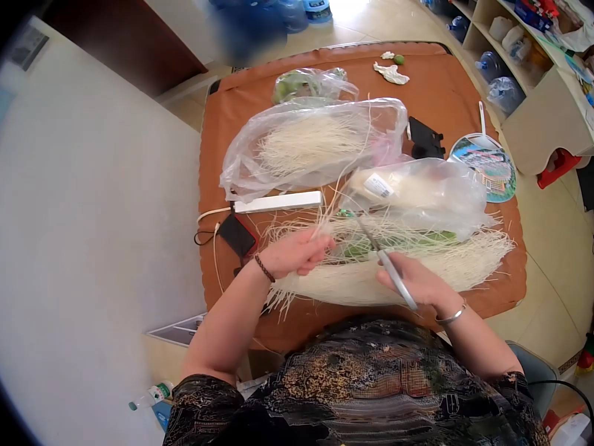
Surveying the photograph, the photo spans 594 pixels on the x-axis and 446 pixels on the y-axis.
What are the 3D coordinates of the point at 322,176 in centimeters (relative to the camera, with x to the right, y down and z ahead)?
(6.1, -11.3, 55.4)

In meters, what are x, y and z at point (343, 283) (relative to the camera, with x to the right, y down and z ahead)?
(0.097, 0.127, 0.465)

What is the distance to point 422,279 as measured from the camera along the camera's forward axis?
0.976 feet

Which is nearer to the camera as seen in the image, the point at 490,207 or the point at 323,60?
the point at 490,207

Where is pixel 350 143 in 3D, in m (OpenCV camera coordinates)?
(0.131, -0.201, 0.541)

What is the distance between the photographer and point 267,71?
67.2 cm

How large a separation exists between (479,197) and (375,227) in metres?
0.24

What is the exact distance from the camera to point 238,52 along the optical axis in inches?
77.02

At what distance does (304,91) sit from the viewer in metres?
0.60

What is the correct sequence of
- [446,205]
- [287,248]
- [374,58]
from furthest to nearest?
[374,58], [446,205], [287,248]

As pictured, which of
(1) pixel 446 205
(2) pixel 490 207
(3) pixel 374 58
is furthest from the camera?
(3) pixel 374 58

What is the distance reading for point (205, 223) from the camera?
2.143ft

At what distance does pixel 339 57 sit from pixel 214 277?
79.9 centimetres

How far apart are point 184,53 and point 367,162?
7.216 feet

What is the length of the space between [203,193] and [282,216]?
265 mm

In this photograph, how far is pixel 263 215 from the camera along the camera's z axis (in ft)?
2.03

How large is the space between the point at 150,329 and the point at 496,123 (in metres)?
2.41

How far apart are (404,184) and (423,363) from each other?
35.8 centimetres

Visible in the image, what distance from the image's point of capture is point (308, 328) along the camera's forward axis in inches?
21.88

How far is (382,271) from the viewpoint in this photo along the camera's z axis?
30.8 cm

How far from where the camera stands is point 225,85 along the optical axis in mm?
732

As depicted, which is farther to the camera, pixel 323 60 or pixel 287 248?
pixel 323 60
